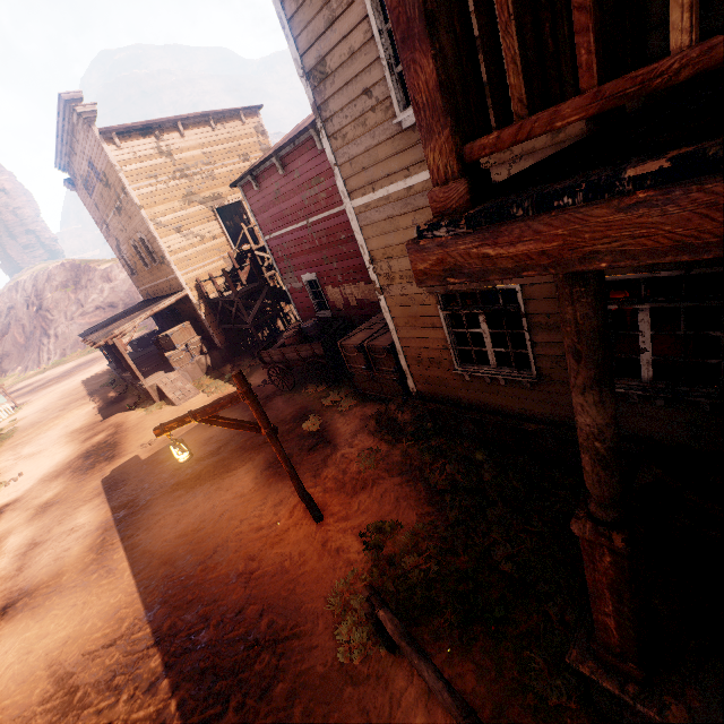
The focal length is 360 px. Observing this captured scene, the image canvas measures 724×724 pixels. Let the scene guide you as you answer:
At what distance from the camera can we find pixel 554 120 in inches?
44.0

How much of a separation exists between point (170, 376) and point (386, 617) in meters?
16.6

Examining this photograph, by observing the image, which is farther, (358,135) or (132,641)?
(132,641)

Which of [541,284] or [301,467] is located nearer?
[541,284]

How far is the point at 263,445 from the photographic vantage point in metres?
10.4

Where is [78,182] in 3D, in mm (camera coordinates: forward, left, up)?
(21016, 16451, 10409)

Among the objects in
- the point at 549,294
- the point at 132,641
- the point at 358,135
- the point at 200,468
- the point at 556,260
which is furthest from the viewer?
the point at 200,468

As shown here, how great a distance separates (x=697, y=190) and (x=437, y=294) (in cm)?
501

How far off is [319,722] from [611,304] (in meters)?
5.92

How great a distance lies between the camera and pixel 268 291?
1645 cm

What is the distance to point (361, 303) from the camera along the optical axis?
12.1 m

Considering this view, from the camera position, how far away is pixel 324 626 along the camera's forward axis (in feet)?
17.1

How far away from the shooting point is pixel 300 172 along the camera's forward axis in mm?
10812

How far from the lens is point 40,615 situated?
7.48 m

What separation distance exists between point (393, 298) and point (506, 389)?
2520mm

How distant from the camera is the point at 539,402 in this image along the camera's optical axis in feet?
18.4

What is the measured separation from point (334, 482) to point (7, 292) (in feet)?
276

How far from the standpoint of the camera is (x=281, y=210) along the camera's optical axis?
12.4 metres

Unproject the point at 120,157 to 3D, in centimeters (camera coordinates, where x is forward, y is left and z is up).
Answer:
(1564, 1044, 882)

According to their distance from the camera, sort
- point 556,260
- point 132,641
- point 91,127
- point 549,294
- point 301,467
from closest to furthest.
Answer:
1. point 556,260
2. point 549,294
3. point 132,641
4. point 301,467
5. point 91,127

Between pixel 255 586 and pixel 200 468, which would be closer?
pixel 255 586

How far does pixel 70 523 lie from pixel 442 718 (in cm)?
1128

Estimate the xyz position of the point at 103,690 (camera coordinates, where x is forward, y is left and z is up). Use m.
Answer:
(5.55, 3.96, -5.04)
